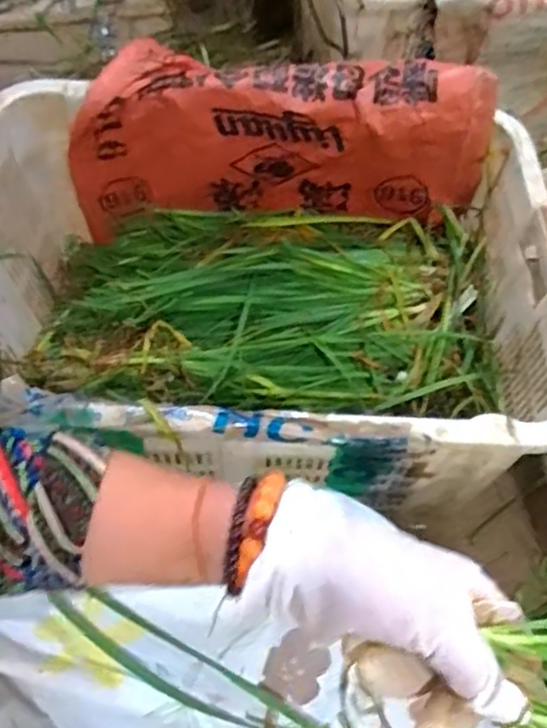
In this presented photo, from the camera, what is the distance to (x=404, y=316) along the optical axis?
2.966 feet

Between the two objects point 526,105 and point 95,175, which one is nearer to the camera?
point 95,175

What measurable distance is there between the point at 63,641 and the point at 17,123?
696 mm

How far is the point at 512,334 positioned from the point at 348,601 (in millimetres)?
622

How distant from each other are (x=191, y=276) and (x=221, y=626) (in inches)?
22.24

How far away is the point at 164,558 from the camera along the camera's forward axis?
1.040ft

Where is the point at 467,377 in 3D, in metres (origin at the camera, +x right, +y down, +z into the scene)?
(0.242, 0.015, 0.841)

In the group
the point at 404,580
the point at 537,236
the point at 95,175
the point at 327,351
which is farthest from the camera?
the point at 95,175

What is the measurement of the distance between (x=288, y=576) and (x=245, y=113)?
2.354 feet

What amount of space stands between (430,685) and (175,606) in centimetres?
19.9

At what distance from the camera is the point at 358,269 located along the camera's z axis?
0.927 m

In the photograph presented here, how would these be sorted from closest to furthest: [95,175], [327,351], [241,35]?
[327,351] → [95,175] → [241,35]

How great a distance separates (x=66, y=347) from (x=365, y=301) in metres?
0.423

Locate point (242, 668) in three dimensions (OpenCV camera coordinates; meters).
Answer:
(-0.020, 0.201, 0.480)

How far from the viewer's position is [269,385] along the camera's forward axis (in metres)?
0.862

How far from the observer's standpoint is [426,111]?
0.837 metres

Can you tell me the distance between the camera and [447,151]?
2.886 feet

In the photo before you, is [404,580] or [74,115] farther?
[74,115]

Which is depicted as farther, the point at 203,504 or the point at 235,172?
the point at 235,172

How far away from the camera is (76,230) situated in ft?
3.462

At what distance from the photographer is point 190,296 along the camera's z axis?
92.8 cm

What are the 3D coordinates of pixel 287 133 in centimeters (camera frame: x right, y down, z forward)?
(2.0, -31.4, 88.9)

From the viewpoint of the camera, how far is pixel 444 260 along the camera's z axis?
92.9 cm
